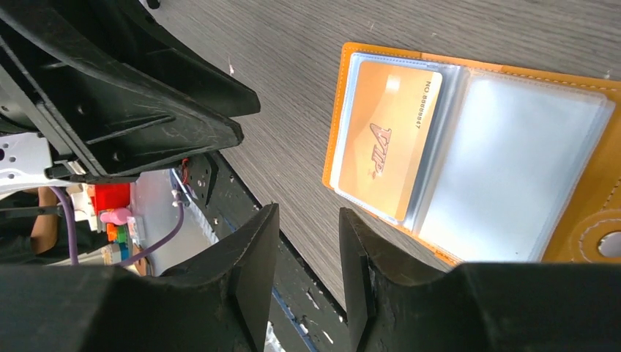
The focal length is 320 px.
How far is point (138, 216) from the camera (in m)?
0.75
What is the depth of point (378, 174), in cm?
19.7
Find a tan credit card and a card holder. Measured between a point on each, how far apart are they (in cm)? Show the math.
Tan credit card: pixel (395, 97), depth ≈ 17.9 cm
Card holder: pixel (501, 155), depth ≈ 14.1 cm
Difference in the image plane ≈ 5.2 cm
Depth difference = 17.9 - 14.1 = 3.8 cm
Distance = sqrt(difference in the image plane^2 + depth difference^2) = sqrt(5.2^2 + 3.8^2) = 6.4 cm
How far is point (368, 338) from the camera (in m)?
0.07
